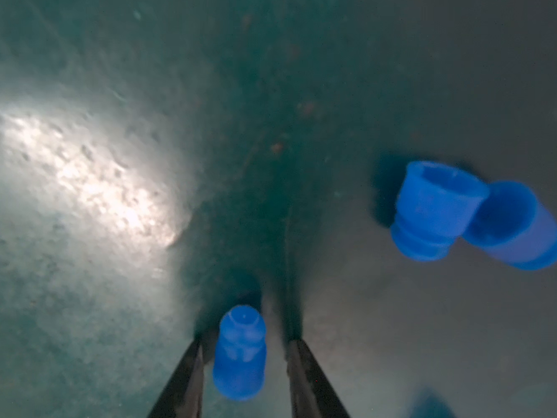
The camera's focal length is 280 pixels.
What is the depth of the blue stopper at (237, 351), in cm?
8.2
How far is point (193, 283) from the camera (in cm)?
8.6
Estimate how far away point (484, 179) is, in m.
0.074
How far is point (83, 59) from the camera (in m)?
0.064
